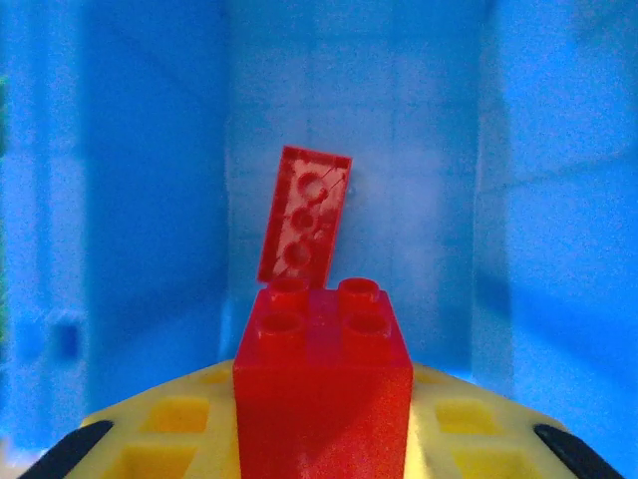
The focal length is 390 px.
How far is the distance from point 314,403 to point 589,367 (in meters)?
0.09

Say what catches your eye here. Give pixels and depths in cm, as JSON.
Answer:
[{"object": "red four-stud brick", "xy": [324, 389], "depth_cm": 6.8}]

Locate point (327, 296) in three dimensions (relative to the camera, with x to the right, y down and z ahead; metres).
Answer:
(0.002, 0.014, 0.094)

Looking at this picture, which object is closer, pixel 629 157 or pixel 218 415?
pixel 218 415

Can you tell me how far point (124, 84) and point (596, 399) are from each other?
0.529 ft

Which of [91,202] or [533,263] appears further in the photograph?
[533,263]

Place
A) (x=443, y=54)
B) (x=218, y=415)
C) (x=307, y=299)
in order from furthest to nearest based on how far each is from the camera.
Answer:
(x=443, y=54)
(x=307, y=299)
(x=218, y=415)

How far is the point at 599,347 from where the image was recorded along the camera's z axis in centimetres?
10.7

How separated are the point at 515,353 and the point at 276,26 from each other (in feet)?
0.60

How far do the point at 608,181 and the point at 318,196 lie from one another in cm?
10.7

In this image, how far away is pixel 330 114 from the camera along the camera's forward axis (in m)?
0.20

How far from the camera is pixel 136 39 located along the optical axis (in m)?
0.12

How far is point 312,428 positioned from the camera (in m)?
0.07

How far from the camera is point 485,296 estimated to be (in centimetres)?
18.1

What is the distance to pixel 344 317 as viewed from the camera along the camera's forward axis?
0.08 metres

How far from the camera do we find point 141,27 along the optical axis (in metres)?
0.12

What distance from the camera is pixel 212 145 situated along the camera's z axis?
0.18 m

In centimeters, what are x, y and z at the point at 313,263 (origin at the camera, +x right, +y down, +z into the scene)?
(-0.2, 1.1, 17.9)
